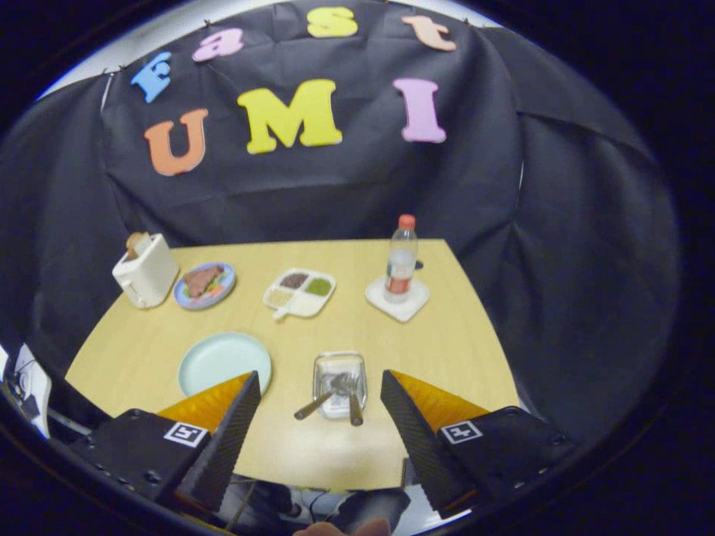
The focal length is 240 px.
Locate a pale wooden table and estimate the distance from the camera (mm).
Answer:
[290, 448], 264 mm

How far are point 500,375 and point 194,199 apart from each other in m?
1.203

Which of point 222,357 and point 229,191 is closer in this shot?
point 222,357

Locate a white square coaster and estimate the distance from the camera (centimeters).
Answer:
(397, 302), 54.5 centimeters

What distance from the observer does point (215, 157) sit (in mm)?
711

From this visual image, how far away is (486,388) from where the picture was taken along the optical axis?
13.87 inches

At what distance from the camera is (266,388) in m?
0.365

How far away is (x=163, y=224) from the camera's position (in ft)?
2.813

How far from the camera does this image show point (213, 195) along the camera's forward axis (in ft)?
2.632

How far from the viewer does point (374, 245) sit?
821 millimetres

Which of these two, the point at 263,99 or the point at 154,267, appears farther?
the point at 263,99

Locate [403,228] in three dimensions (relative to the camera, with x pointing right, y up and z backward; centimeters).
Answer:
(8.9, 8.6, -45.4)

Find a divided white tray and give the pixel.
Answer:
[299, 293]

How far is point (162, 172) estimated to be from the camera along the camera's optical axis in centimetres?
70.1

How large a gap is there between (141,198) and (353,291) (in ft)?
3.659

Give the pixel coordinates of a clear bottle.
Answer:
(401, 260)

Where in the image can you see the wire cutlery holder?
[340,380]

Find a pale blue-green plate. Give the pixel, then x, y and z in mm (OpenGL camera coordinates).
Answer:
[218,358], at (-281, -216, -406)

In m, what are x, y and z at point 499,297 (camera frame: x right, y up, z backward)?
(0.635, -0.142, -0.924)

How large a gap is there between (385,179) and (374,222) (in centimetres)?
19.7

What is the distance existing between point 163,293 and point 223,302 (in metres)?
0.220

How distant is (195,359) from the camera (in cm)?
38.6

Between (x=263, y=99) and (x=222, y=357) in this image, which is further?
(x=263, y=99)
